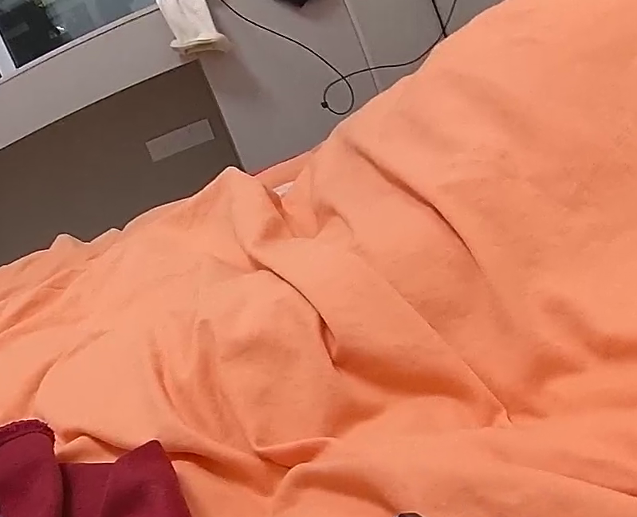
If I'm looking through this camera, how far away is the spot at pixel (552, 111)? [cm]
About 35.7 cm

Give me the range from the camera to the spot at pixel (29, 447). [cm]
About 28.5 cm

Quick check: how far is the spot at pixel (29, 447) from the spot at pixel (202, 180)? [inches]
About 83.5 in

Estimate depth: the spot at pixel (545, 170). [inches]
About 13.5 in

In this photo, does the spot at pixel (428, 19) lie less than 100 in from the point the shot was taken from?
Yes

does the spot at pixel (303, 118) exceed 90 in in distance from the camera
No

